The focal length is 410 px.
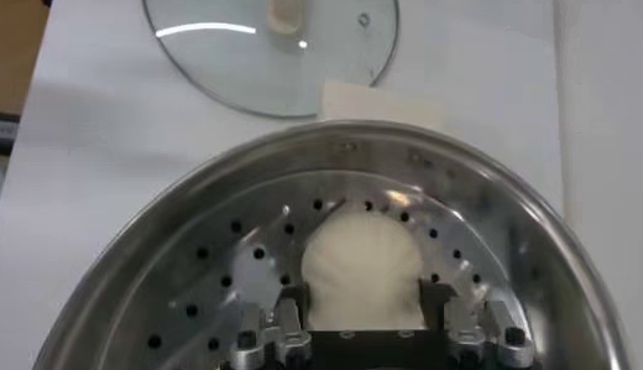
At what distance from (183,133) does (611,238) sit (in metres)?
0.472

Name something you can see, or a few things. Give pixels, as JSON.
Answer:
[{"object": "bun", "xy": [361, 266]}]

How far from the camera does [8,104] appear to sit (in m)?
1.098

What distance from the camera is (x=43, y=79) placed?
401mm

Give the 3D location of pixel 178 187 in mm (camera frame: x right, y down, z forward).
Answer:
(-83, 2, 245)

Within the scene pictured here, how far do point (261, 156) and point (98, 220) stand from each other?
0.209m

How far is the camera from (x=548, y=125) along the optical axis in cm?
50.7

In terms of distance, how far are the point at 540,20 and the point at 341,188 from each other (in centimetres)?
46.0

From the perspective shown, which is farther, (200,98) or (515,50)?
(515,50)

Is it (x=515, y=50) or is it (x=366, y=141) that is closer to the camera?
(x=366, y=141)

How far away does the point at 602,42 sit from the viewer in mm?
482

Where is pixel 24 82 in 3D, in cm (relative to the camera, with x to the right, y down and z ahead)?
(-77.6, -26.7, 112.0)

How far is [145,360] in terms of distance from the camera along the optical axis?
0.227m

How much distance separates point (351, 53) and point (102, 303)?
14.67 inches

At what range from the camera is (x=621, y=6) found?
0.465m

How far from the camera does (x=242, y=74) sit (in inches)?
17.26

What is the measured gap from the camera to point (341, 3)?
486mm

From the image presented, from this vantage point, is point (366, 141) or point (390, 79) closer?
point (366, 141)
